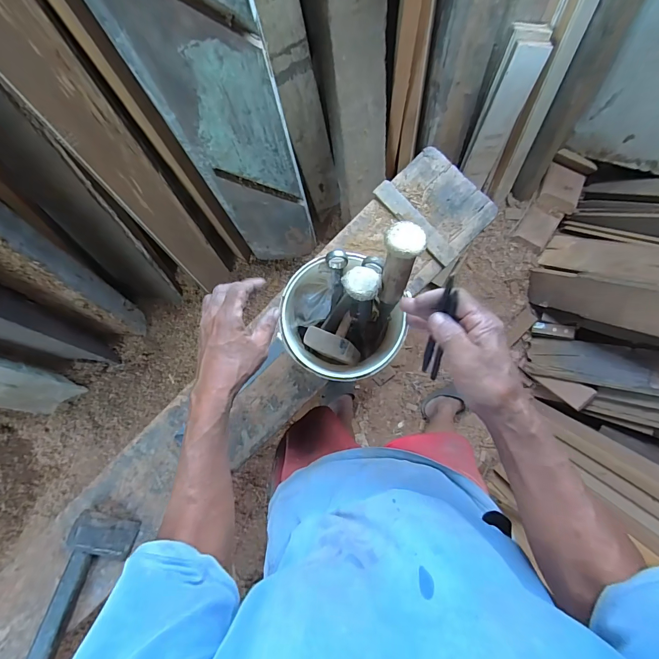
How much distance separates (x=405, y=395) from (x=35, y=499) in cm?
113.0

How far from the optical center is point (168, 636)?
0.875ft

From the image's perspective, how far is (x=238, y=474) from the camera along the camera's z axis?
1.291m

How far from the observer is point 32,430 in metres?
1.045

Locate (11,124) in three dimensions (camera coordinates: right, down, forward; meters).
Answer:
(-0.507, -0.327, 0.585)

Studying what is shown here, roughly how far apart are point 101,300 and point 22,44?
543 millimetres

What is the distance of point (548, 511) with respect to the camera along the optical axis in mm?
339

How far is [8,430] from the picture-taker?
40.51 inches

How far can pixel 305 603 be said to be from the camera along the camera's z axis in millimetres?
276

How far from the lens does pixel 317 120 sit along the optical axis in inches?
33.39

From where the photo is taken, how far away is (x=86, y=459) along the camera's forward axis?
3.497ft

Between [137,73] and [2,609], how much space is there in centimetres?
96.7

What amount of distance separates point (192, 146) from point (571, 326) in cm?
112.4

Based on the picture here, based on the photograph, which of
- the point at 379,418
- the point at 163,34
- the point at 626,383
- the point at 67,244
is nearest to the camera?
the point at 163,34

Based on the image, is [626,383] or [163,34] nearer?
[163,34]

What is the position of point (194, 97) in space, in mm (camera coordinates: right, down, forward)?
(-219, -376, 594)

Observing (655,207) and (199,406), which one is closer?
(199,406)

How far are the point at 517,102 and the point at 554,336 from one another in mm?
684

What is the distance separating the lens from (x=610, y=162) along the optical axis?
3.503 feet

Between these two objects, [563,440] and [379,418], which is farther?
[379,418]

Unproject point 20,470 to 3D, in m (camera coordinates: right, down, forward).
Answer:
(-0.857, 0.391, 1.019)

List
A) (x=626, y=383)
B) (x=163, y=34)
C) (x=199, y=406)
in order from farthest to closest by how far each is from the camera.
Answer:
(x=626, y=383) → (x=163, y=34) → (x=199, y=406)

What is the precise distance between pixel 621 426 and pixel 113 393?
59.49 inches
